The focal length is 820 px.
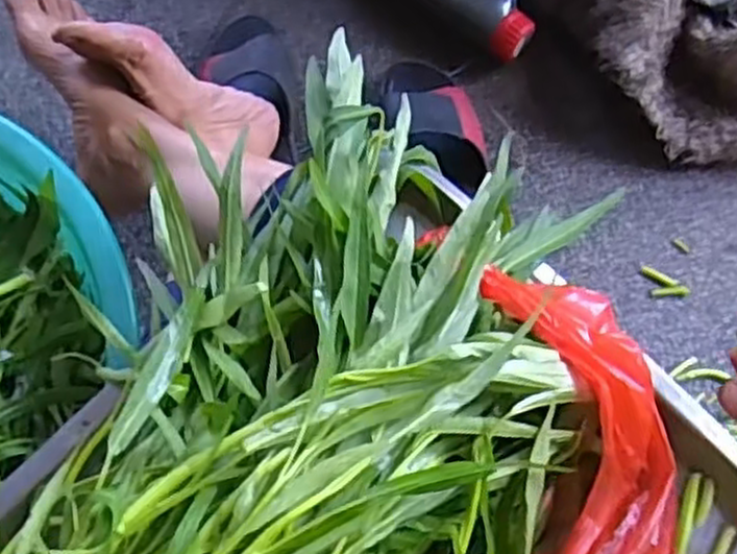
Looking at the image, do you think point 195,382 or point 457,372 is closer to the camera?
point 457,372

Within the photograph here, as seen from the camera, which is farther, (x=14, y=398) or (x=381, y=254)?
(x=14, y=398)

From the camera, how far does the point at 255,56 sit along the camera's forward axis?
0.743 meters

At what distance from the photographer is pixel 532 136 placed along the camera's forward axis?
771 mm

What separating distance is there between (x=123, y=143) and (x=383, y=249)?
0.327m

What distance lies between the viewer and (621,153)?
0.754 m

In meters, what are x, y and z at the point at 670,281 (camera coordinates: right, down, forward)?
(0.269, 0.003, 0.723)

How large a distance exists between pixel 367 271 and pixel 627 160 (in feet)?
1.507

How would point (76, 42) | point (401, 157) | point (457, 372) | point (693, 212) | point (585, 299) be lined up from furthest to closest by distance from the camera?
point (693, 212)
point (76, 42)
point (401, 157)
point (585, 299)
point (457, 372)

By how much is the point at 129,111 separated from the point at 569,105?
1.313 feet

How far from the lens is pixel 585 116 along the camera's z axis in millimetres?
763

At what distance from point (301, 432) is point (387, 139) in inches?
6.50

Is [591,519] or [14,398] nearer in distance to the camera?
[591,519]

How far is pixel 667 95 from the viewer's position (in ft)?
2.372

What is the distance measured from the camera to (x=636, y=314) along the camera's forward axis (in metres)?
0.724

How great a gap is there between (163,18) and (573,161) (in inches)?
17.17

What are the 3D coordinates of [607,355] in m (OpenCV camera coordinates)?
(0.105, 0.034, 0.359)

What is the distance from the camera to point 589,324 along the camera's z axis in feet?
1.191

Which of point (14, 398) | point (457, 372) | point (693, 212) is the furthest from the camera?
point (693, 212)

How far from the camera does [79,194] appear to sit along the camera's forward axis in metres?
0.456

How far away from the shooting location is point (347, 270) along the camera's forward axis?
37.8 centimetres

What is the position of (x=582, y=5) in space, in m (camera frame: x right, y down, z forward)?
(0.198, -0.251, 0.742)

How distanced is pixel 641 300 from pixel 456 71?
27.8 cm
